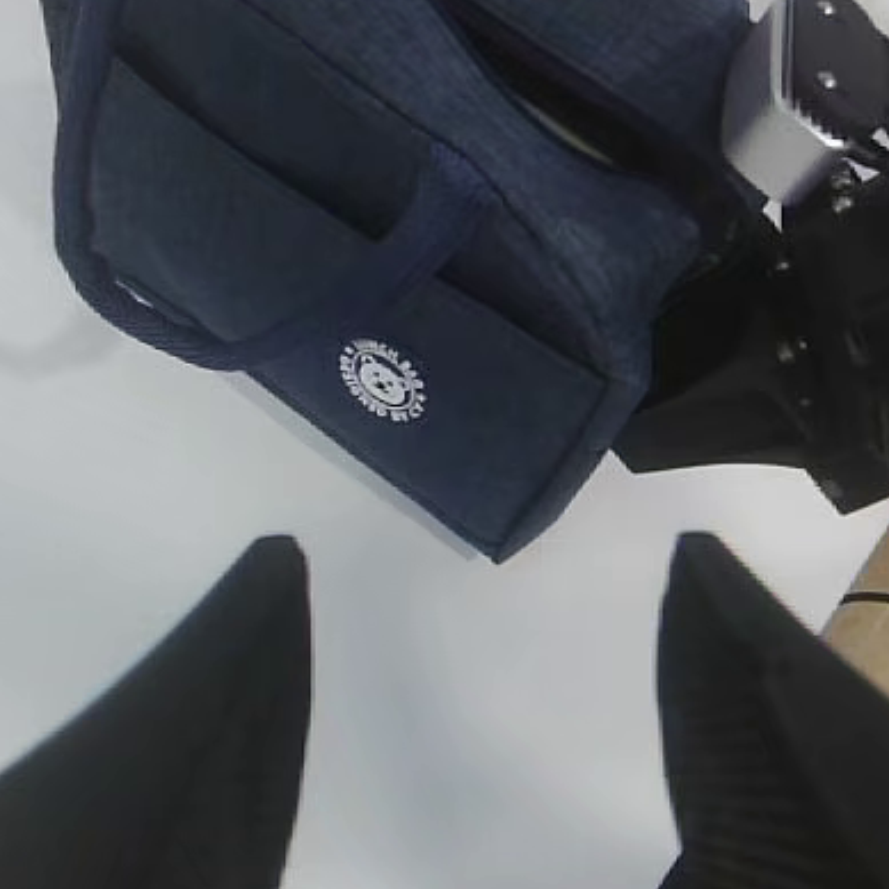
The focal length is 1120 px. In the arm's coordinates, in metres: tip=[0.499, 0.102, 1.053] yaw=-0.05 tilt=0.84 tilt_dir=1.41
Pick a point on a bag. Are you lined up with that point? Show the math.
Bag: pixel (321, 12)
Going straight down, the gripper lands at: (364, 813)
Offset right in the image ≈ -0.028 m
Offset up in the image ≈ 0.152 m
Image right, in the arm's axes = (cos(yaw), sin(yaw)) = (cos(-0.05), sin(-0.05)) = (0.999, -0.050)
Image up, in the arm's axes = (-sin(yaw), cos(yaw)) = (0.050, 0.999)
Move = offset right × image right + offset up × image up = -0.028 × (0.999, -0.050) + 0.152 × (0.050, 0.999) = (-0.020, 0.153) m
New position = tip + move = (0.499, 0.102) + (-0.020, 0.153) = (0.479, 0.255) m
Distance to move = √((-0.020)² + 0.153²) = 0.154 m
Lined up (within 0.02 m)? 0.154 ≥ 0.02, so no
